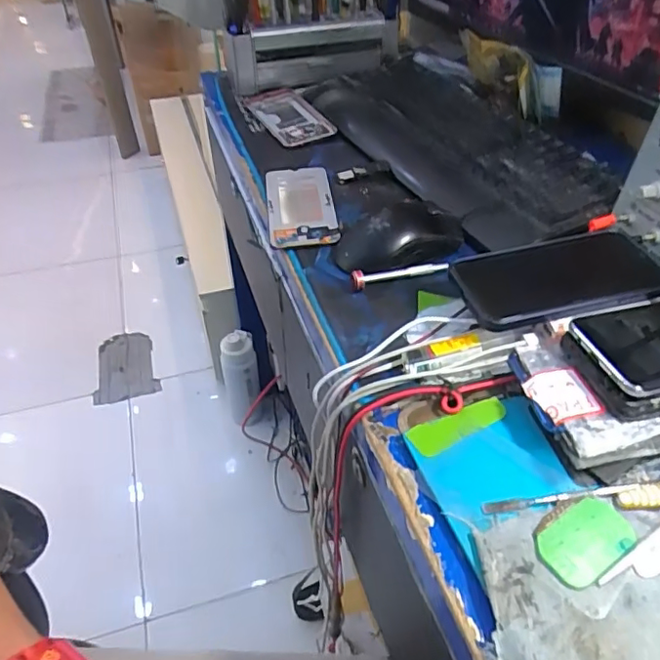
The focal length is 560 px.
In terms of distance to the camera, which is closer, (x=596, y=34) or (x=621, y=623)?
(x=621, y=623)

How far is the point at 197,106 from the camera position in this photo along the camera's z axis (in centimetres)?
226.5

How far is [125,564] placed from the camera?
5.214 feet

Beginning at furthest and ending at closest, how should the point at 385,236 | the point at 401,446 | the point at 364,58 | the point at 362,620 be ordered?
the point at 364,58, the point at 362,620, the point at 385,236, the point at 401,446

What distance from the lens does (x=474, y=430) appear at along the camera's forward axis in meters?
0.39

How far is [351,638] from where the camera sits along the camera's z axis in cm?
74.7

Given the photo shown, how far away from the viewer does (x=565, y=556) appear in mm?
314

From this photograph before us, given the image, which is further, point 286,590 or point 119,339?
point 119,339

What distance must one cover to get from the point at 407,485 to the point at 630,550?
0.13 metres

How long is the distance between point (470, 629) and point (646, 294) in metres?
0.28

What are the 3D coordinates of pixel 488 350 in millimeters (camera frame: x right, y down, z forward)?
(121, 15, 423)

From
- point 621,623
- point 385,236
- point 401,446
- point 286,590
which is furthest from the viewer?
point 286,590

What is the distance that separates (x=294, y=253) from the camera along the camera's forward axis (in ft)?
1.80

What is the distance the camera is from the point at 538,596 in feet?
0.99

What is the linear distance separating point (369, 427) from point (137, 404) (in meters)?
1.26

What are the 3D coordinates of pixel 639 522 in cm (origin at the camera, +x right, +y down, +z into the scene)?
(18.4, 11.5, 33.1)

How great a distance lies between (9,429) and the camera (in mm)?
1489

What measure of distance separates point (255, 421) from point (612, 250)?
113.1cm

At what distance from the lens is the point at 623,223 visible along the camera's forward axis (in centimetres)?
51.4

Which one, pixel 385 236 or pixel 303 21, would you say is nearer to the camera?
pixel 385 236

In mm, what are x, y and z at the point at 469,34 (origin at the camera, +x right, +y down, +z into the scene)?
(196, -417, 786)

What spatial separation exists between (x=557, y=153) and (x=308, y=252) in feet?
1.00

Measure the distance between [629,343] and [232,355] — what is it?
935 mm
